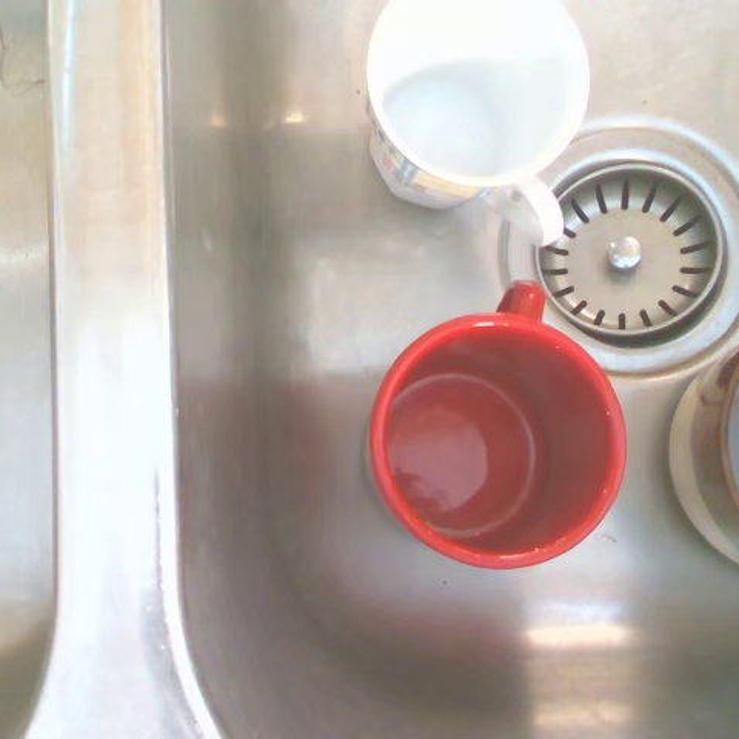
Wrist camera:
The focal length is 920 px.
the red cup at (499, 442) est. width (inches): 3.6
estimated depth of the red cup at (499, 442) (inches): 16.3
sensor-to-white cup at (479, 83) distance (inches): 15.6
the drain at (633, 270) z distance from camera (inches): 16.6
